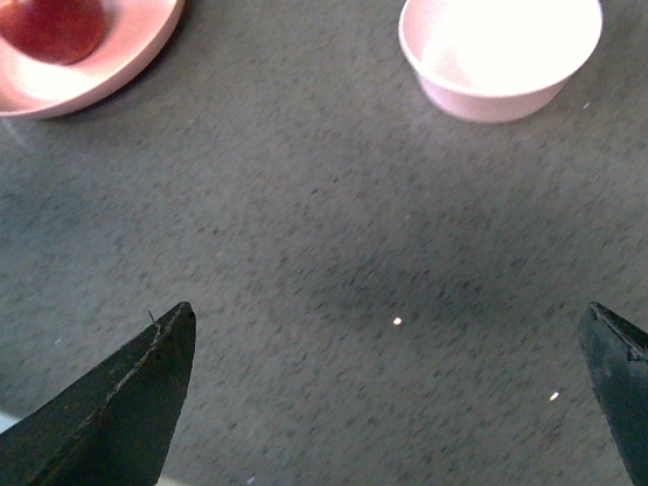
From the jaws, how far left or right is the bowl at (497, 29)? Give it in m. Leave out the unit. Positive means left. -0.099
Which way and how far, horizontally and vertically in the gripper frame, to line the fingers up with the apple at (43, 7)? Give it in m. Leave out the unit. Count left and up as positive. (0.236, 0.030)
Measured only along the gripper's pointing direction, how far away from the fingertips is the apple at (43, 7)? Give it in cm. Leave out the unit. 29.5
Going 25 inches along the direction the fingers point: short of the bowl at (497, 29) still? No
